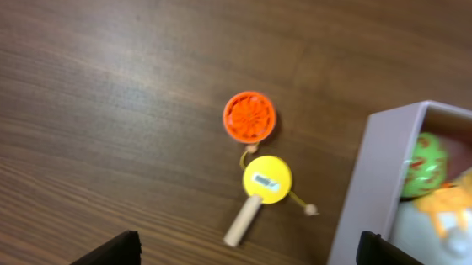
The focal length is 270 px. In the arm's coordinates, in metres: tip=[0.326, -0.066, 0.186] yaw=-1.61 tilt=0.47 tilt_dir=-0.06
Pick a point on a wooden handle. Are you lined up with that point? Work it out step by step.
Wooden handle: at (249, 209)
Where the gripper would land: (247, 183)
Error right in the picture ≈ 0.001 m
Error up in the picture ≈ -0.027 m
Picture right, in the arm's axes = (cos(yaw), sin(yaw)) = (cos(-1.61), sin(-1.61)) = (-0.039, -0.999)
Picture up, in the arm's axes = (-sin(yaw), cos(yaw)) = (0.999, -0.039)
Move = error right × picture right + error up × picture up = 0.001 × (-0.039, -0.999) + (-0.027) × (0.999, -0.039) = (-0.027, 0.000) m
New position = tip + move = (0.326, -0.066) + (-0.027, 0.000) = (0.299, -0.066) m
Length of the move = √((-0.027)² + 0.000²) = 0.027 m
Lined up (within 0.02 m)? 0.027 ≥ 0.02, so no
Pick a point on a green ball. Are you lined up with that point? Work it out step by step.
Green ball: at (427, 171)
Where the gripper would land: (247, 183)
Error right in the picture ≈ 0.154 m
Error up in the picture ≈ 0.017 m
Picture right, in the arm's axes = (cos(yaw), sin(yaw)) = (cos(-1.61), sin(-1.61)) = (-0.039, -0.999)
Picture up, in the arm's axes = (-sin(yaw), cos(yaw)) = (0.999, -0.039)
Move = error right × picture right + error up × picture up = 0.154 × (-0.039, -0.999) + 0.017 × (0.999, -0.039) = (0.011, -0.155) m
New position = tip + move = (0.326, -0.066) + (0.011, -0.155) = (0.337, -0.221) m
Length of the move = √(0.011² + (-0.155)²) = 0.155 m
Lined up (within 0.02 m)? 0.155 ≥ 0.02, so no
